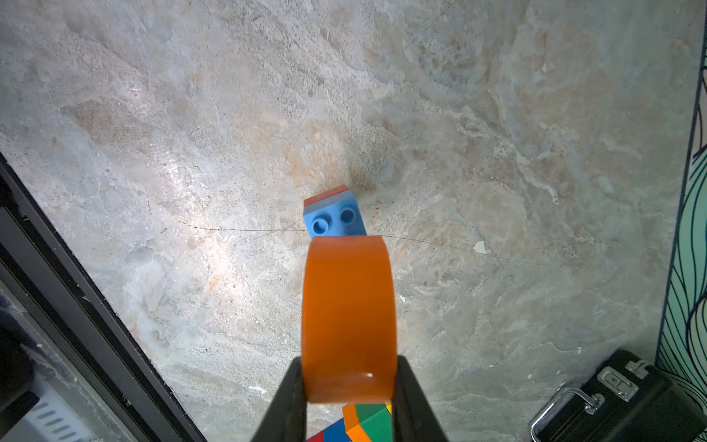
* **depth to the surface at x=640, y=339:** 42.0 cm
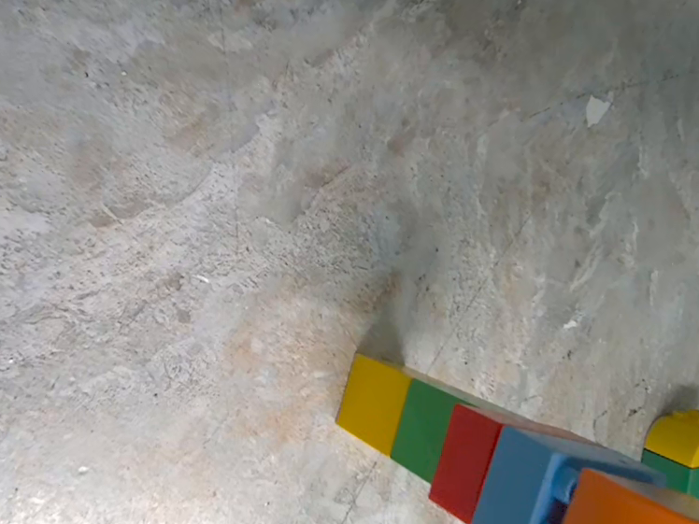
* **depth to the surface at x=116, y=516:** 23.0 cm
